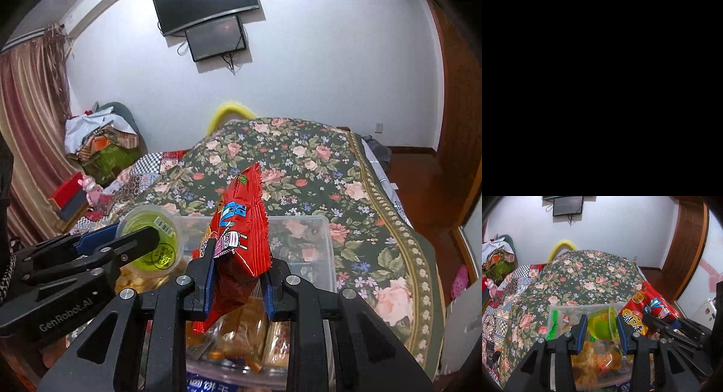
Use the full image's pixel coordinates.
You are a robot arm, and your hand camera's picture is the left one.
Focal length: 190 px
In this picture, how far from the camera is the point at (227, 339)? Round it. approximately 0.13 m
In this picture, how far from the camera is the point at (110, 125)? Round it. approximately 1.20 m
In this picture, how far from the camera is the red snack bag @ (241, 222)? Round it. approximately 0.09 m
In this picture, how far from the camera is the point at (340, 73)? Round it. approximately 0.98 m
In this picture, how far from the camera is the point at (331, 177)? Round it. approximately 0.40 m
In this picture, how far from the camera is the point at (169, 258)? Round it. approximately 0.14 m
